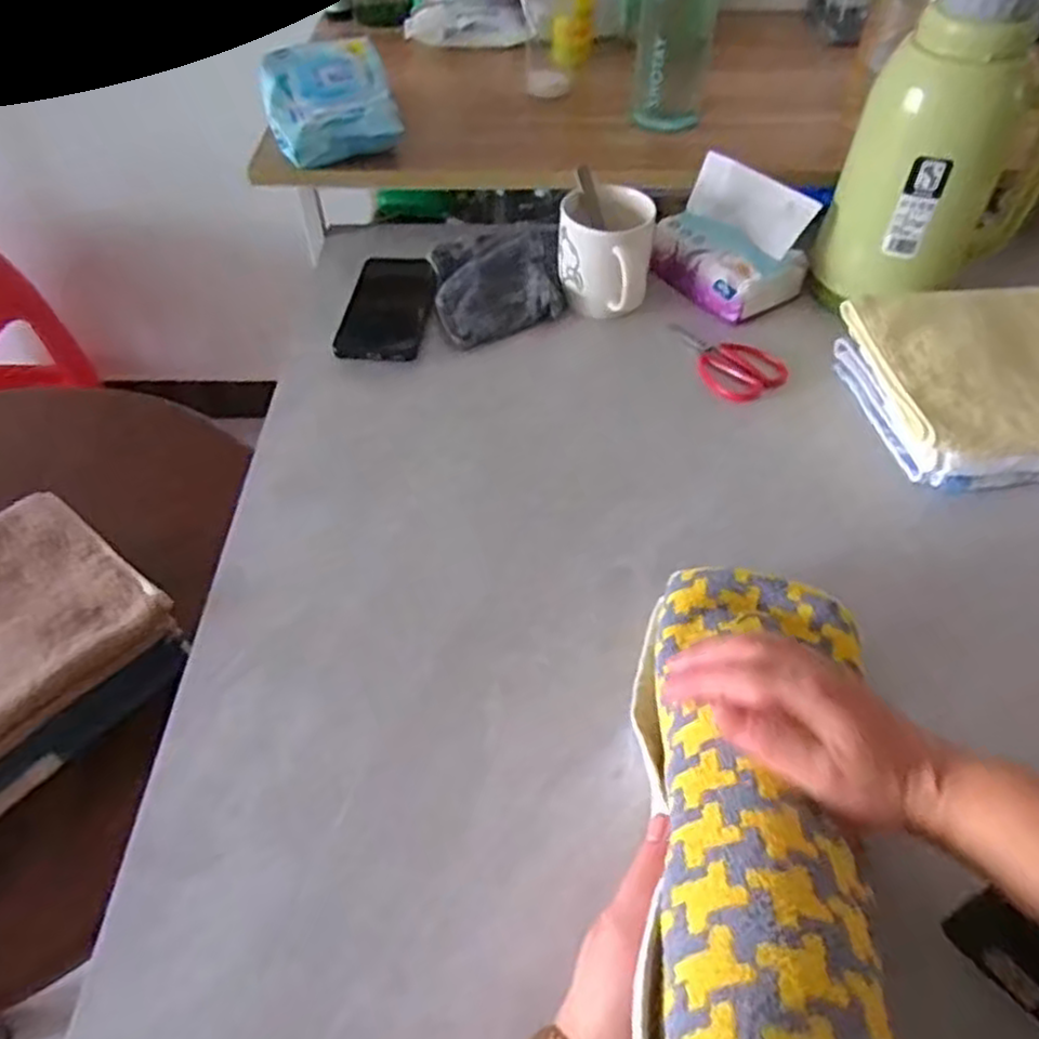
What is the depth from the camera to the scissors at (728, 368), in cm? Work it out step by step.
Edge pixels: (671, 330), (785, 364)
True span across the view ≈ 10.7 cm
Span in the image = √((785 − 671)² + (364 − 330)²) = 119 px
Focal length ≈ 760 px
Distance from the camera = focal length × true span / span in the image = 760 × 10.7 / 119 = 68.3 cm
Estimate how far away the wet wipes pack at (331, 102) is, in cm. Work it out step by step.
Edge pixels: (266, 118), (390, 85)
True span across the view ≈ 12.9 cm
Span in the image = √((390 − 266)² + (118 − 85)²) = 128 px
Distance from the camera = focal length × true span / span in the image = 760 × 12.9 / 128 = 76.6 cm
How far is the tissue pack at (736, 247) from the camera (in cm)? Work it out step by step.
Edge pixels: (658, 222), (800, 292)
True span across the view ≈ 15.1 cm
Span in the image = √((800 − 658)² + (292 − 222)²) = 158 px
Distance from the camera = focal length × true span / span in the image = 760 × 15.1 / 158 = 72.6 cm
